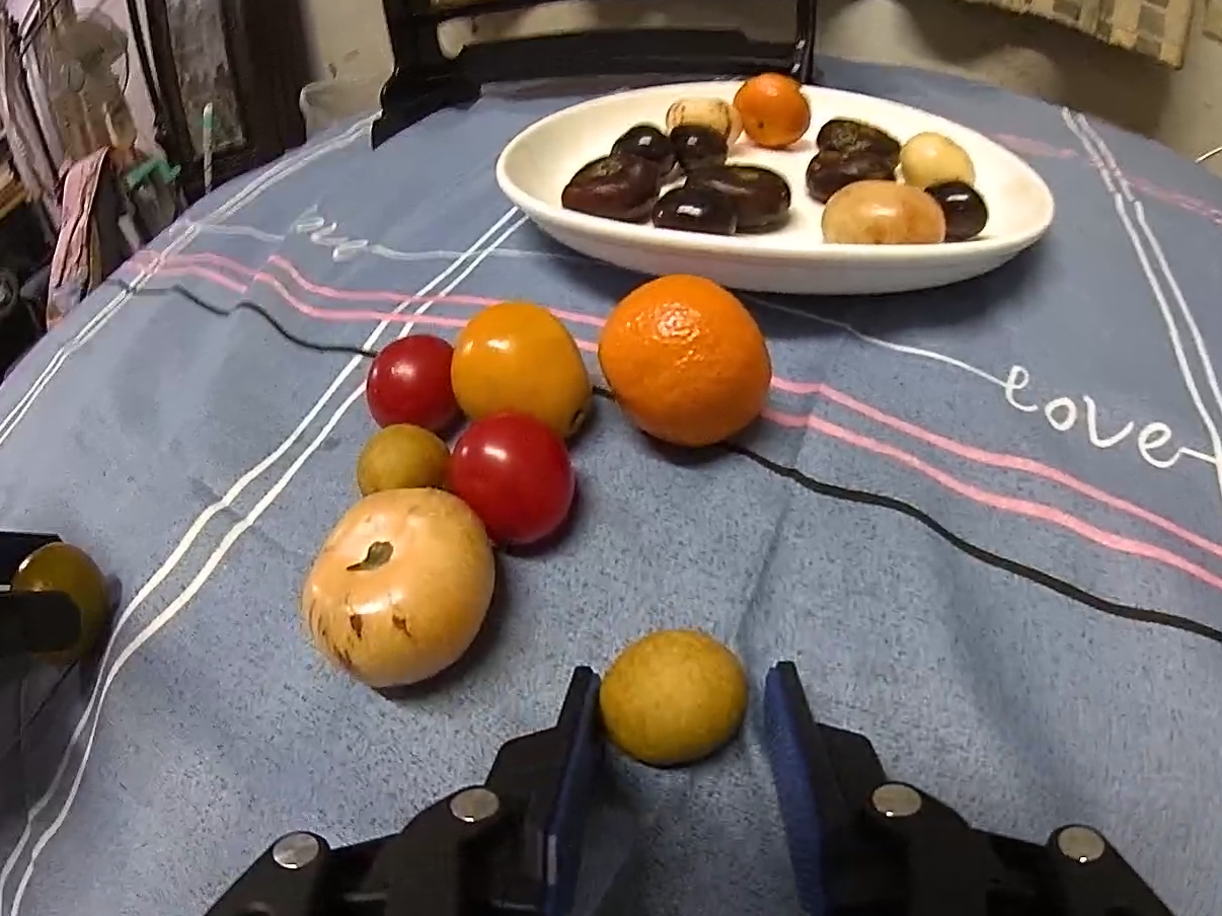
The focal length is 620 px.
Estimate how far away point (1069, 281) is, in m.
0.215
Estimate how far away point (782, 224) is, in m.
0.236
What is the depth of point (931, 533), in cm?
14.4
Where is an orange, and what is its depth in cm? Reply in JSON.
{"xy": [682, 351], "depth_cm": 14.1}
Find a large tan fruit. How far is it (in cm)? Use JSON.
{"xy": [400, 584], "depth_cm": 11.1}
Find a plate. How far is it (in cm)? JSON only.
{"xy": [788, 258], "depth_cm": 16.9}
